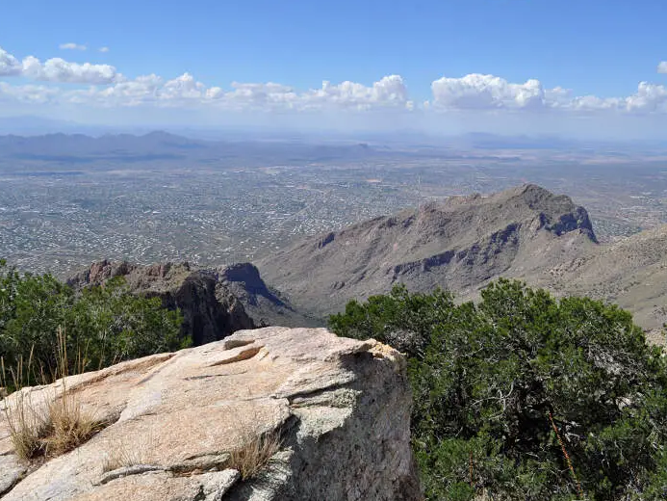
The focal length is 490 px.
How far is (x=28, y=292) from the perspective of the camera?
71.8 feet

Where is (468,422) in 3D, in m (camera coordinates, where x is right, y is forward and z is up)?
(5.20, 18.59, -6.64)

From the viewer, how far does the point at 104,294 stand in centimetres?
2685

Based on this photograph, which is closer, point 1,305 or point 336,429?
point 336,429

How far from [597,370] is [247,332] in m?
12.4

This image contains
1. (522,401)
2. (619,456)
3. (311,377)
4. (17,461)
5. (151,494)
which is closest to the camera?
(151,494)

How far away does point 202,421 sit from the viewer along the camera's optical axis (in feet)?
26.5

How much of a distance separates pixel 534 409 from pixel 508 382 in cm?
245

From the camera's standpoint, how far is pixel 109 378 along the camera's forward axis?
11484 millimetres

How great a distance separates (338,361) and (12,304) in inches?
707

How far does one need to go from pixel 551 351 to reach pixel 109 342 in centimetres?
1843

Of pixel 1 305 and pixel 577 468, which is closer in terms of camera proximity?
pixel 577 468

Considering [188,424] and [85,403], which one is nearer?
[188,424]

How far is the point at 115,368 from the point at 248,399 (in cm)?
491

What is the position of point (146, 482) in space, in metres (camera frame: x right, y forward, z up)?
(-2.51, 6.59, -3.12)

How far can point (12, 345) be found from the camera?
59.2ft

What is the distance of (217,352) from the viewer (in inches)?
492

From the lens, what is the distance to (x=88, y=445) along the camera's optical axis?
786 centimetres

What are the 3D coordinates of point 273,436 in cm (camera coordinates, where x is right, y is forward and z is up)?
(-95, 776, -297)

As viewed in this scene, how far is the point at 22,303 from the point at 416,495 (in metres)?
17.2

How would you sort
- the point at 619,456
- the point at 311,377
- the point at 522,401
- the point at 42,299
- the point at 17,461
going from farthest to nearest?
the point at 42,299 → the point at 522,401 → the point at 619,456 → the point at 311,377 → the point at 17,461

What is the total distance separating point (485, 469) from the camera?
15257 millimetres

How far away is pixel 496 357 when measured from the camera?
63.4 ft
